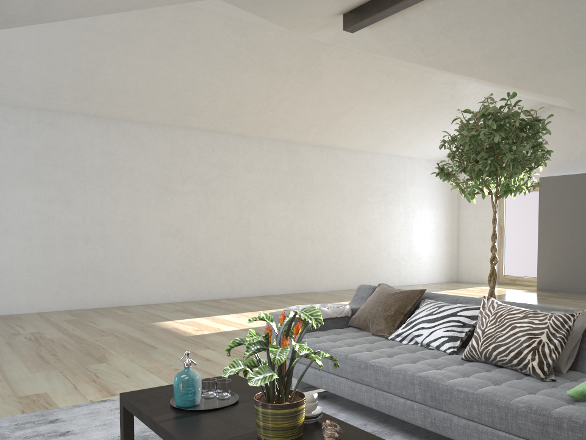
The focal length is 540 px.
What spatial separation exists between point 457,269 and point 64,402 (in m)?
10.5

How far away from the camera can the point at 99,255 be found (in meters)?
8.14

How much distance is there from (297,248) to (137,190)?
3056 millimetres

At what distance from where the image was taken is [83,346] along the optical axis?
17.3 ft

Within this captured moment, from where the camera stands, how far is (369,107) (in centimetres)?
940

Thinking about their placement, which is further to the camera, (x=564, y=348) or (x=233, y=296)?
(x=233, y=296)

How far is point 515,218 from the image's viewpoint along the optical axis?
37.7 ft

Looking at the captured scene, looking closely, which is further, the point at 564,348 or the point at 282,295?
the point at 282,295

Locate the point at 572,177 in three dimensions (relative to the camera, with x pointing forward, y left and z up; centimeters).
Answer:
(992, -526, 81)

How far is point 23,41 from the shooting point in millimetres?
6583

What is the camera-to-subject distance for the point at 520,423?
6.70ft

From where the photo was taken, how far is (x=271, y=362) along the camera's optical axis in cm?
192

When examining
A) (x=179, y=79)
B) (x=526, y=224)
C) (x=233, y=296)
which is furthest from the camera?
(x=526, y=224)

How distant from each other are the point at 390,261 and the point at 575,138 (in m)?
4.33

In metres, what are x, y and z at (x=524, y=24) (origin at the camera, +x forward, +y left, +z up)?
(5.70, -2.44, 2.05)

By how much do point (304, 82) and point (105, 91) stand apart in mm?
2802

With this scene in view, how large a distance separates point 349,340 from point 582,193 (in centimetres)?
825

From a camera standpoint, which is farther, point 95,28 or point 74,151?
point 74,151

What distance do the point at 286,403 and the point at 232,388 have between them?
74 cm

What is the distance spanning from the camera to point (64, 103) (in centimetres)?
777

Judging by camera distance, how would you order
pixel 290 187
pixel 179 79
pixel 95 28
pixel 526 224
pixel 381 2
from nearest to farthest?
pixel 381 2 < pixel 95 28 < pixel 179 79 < pixel 290 187 < pixel 526 224

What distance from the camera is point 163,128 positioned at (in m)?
8.73

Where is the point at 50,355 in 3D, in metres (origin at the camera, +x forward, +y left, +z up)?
(4.90, 2.14, -1.21)
